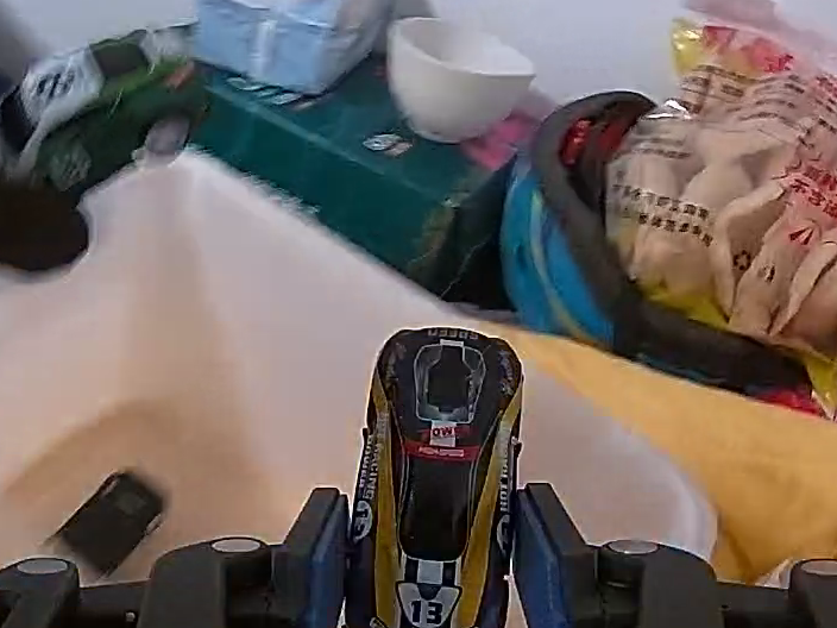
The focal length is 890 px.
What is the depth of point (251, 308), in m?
0.370
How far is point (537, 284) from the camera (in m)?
0.542
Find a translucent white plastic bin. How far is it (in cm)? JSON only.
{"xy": [206, 353], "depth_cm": 39.4}
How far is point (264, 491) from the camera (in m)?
0.409
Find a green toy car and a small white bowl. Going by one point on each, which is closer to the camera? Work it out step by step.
Green toy car: pixel (81, 117), depth ≈ 15.2 cm
Small white bowl: pixel (457, 80), depth ≈ 55.6 cm
Comparison: 15.2 < 55.6
Closer to the camera: green toy car
